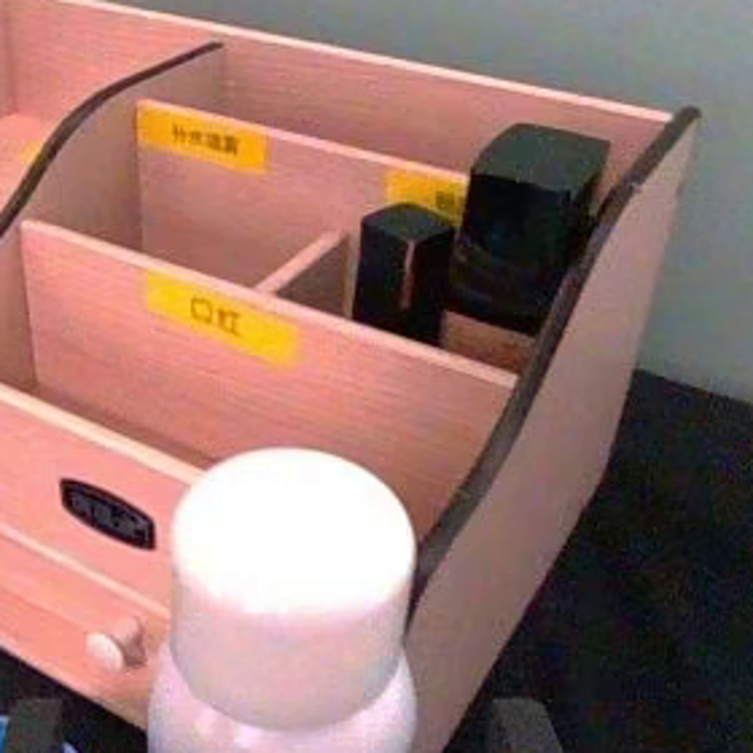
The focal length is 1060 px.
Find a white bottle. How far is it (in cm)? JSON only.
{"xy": [283, 681], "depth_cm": 14.5}
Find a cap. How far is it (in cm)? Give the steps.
Location: (291, 533)
Edges: (288, 727), (295, 451)
Span in the image = sqrt((295 - 288)**2 + (727 - 451)**2) = 276 px
Physical span ~ 4.0 cm
Depth = focal length * physical span / span in the image = 1060 * 4.0 / 276 = 15.4 cm
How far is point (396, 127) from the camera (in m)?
0.359
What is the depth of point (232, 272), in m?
0.363
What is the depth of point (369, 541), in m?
0.147
